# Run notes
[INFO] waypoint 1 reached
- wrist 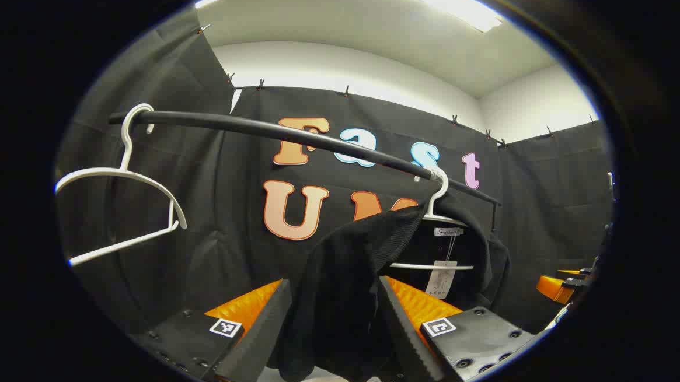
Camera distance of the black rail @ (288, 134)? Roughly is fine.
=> 196 mm.
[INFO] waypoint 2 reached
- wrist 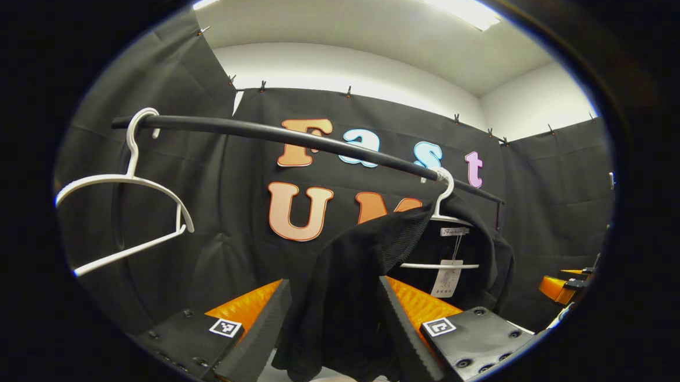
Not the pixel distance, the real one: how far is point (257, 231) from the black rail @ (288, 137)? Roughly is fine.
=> 868 mm.
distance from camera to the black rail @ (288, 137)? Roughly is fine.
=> 196 mm.
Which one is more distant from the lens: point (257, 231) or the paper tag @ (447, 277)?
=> Point (257, 231).
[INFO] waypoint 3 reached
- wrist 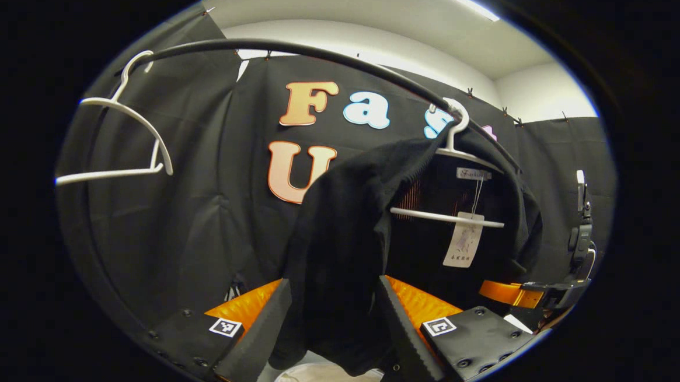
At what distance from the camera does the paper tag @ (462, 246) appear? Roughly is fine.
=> 217 mm.
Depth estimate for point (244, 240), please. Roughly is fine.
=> 893 mm.
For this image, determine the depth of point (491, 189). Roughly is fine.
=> 205 mm.
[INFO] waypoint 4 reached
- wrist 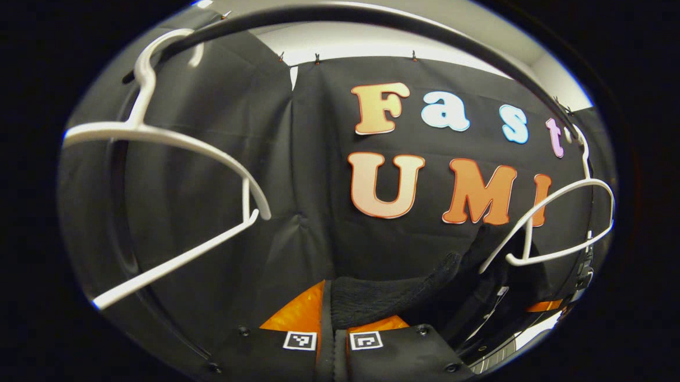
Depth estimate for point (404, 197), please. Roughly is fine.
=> 781 mm.
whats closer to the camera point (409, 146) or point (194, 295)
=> Point (194, 295).
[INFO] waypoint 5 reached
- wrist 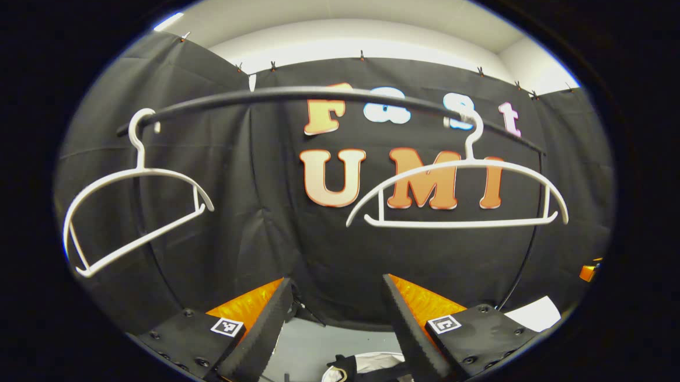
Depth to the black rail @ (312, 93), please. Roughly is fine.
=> 177 mm.
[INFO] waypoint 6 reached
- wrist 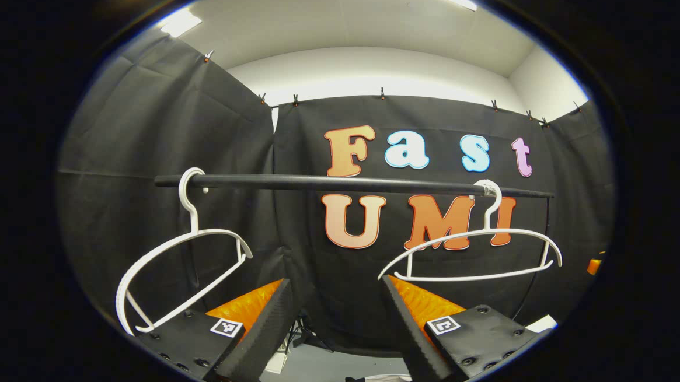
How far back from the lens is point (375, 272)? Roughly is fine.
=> 900 mm.
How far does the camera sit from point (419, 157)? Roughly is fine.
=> 909 mm.
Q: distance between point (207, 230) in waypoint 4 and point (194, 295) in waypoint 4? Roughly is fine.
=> 265 mm.
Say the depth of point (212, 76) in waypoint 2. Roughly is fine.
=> 659 mm.
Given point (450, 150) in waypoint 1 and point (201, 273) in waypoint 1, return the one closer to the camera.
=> Point (201, 273) in waypoint 1.
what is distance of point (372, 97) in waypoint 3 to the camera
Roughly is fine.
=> 865 mm.
